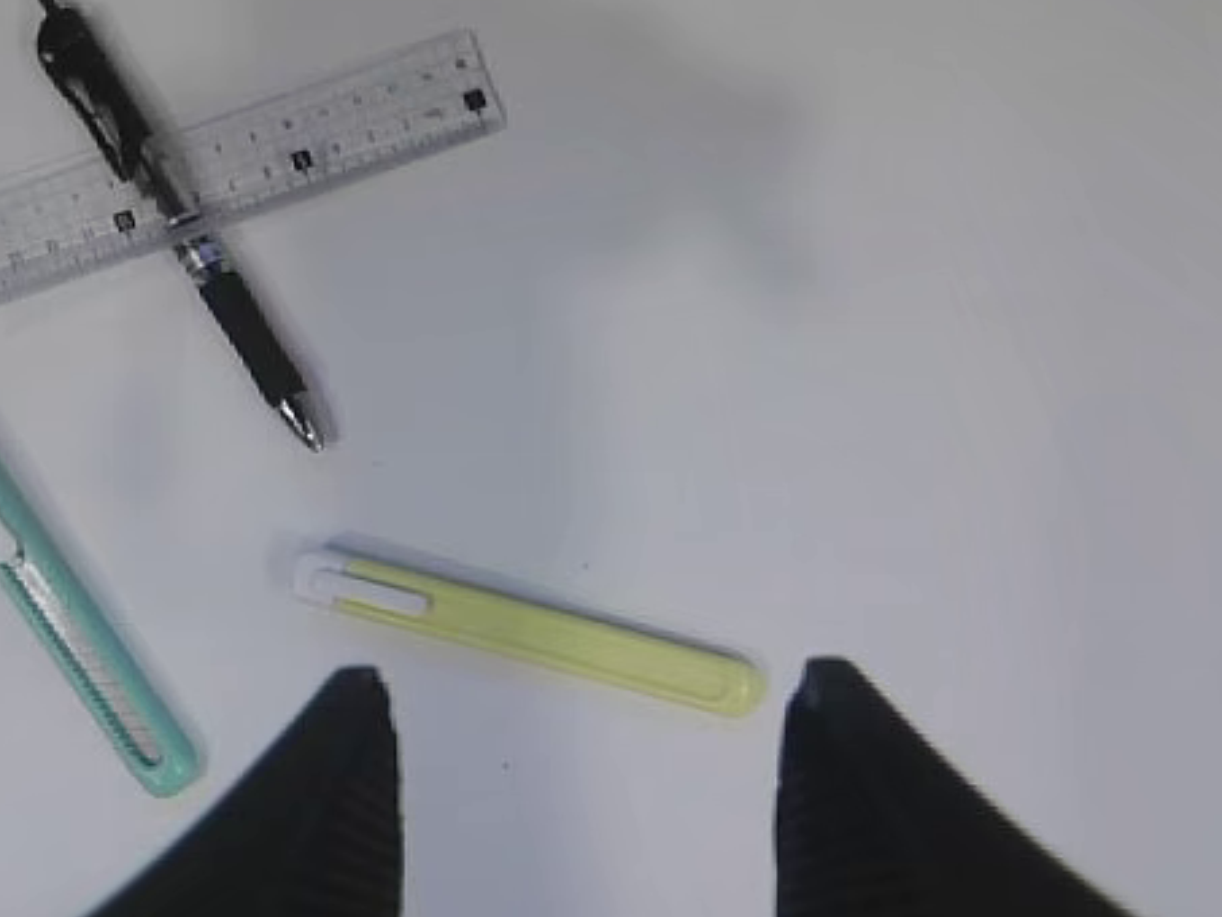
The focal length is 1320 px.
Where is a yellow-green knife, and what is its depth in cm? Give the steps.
Pixel: (530, 629)
Opposite edges: (295, 567), (761, 693)
Size in the image = √((761 − 295)² + (693 − 567)²) = 483 px
Physical size ≈ 12.9 cm
Depth = focal length × physical size / size in the image = 1320 × 12.9 / 483 = 35.3 cm
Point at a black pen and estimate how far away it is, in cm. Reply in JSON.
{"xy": [179, 214], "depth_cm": 36.0}
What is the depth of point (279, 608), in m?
0.368
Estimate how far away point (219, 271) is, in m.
0.360
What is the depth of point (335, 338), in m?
0.366
